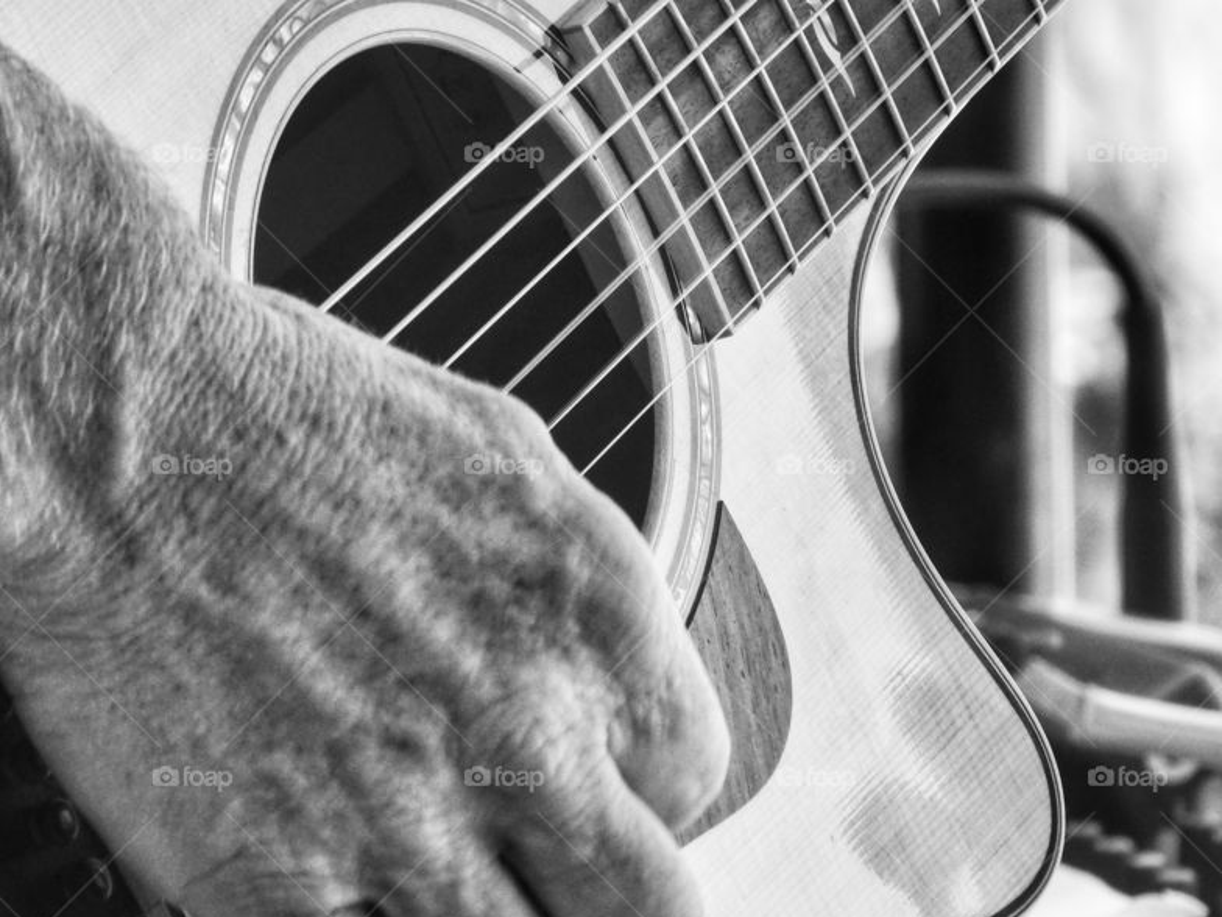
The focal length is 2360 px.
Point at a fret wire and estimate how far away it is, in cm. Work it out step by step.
Pixel: (792, 139)
Opposite edges: (742, 21), (798, 261)
Apparent span = √((798 - 742)² + (261 - 21)²) = 246 px
True span ≈ 5.0 cm
Depth = focal length × true span / apparent span = 2360 × 5.0 / 246 = 48.0 cm
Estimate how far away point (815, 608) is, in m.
0.50
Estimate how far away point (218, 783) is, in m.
0.35
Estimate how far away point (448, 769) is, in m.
0.37
